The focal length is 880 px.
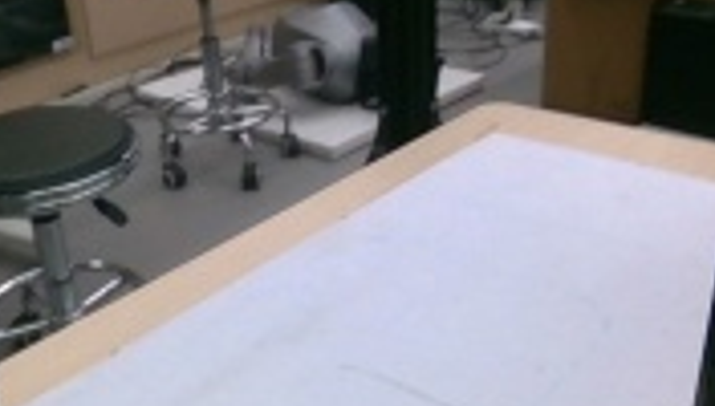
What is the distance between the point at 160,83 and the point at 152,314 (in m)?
2.43

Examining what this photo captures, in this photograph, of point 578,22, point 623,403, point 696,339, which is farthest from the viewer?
point 578,22

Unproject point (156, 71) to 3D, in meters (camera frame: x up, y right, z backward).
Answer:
(0.458, -0.703, -3.019)

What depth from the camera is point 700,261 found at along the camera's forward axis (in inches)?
21.81

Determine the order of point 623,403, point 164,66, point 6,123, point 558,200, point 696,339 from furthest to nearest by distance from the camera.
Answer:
point 164,66 > point 6,123 > point 558,200 > point 696,339 > point 623,403

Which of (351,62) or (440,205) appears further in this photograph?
(351,62)

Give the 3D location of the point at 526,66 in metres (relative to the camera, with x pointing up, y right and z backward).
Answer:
(0.438, 0.533, -2.947)

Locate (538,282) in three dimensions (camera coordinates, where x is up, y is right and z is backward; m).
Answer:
(-0.048, 0.105, -0.539)

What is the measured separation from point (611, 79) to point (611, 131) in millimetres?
1726

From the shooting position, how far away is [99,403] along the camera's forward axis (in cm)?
44.3

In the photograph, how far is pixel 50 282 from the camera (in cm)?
142.5

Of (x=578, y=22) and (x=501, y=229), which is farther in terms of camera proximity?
(x=578, y=22)

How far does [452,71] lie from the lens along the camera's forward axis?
9.476ft

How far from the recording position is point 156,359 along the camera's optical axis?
1.563ft

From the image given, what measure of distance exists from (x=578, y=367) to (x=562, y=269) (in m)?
0.10

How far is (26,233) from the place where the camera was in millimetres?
1924

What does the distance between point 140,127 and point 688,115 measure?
149.0cm

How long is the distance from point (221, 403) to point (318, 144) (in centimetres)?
189.9

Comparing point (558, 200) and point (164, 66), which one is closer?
point (558, 200)

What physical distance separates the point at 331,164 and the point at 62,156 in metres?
1.11

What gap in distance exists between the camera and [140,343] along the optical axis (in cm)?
49.0

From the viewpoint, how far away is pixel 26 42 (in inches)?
107.40

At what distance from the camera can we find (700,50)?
222.1 cm
